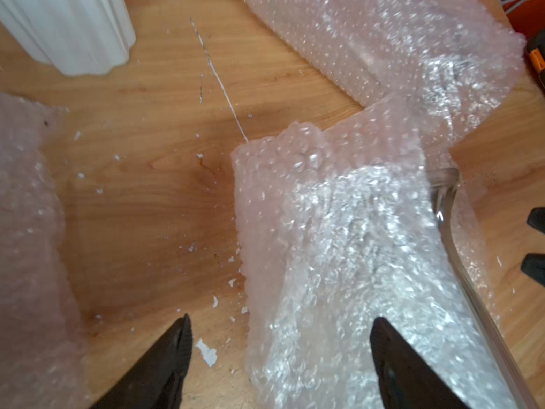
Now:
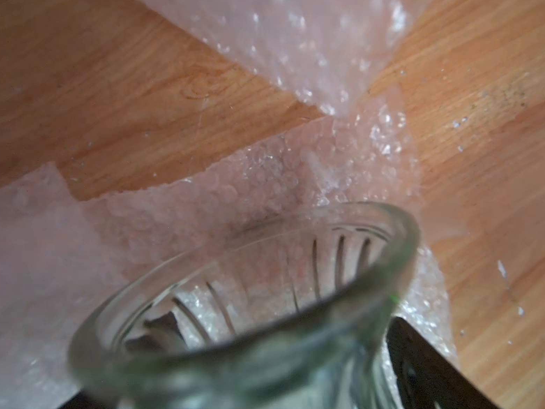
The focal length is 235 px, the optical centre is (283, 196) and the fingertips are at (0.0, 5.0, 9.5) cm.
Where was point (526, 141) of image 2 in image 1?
[500, 197]
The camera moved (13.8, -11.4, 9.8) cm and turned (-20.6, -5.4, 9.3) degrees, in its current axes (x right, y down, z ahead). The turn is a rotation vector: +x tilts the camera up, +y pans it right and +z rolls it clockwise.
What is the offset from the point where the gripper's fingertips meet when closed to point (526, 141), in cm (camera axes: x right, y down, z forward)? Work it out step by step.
In image 1: (500, 197)
Lens distortion: small
With the camera's turn undone = (500, 197) rotated by (20.6, 5.4, -9.3) degrees = (561, 58)
Parallax in y = 58 - 141 = -83 px
Pixels from centre = 58 - 196 = -138 px
Depth = (focal length × move down - pixels from centre × move ahead) / parallax = (235 × (-11.4) - (-138) × 9.8) / (-83) = (-2679 - (-1352.4)) / (-83) = -1326.6 / (-83) = 16.0 cm
Right of the camera ≈ 16.6 cm
Down from the camera ≈ -3.5 cm
From the fingertips = (right, down, depth) - fingertips = (16.6, -3.5, 16.0) - (0.0, 5.0, 9.5) = (16.6, -8.5, 6.5) cm
Would closing now pinch that exact spot? no
